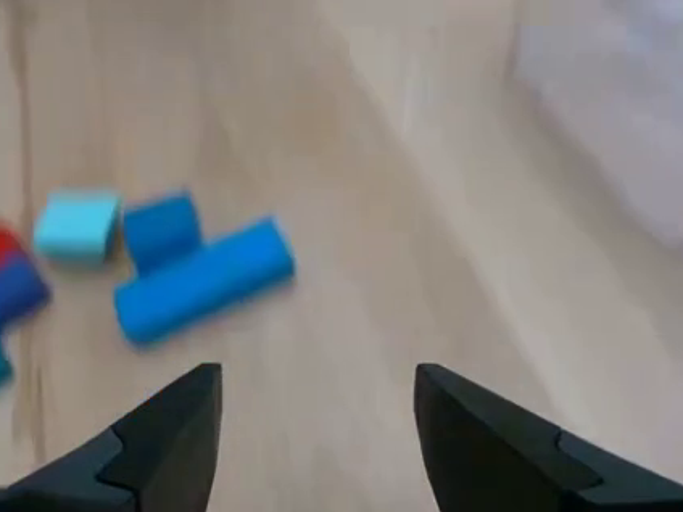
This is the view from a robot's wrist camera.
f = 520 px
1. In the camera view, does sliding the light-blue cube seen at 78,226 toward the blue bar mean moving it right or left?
right
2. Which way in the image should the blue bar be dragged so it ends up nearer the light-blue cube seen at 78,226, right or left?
left
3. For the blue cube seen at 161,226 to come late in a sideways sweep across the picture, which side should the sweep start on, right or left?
right
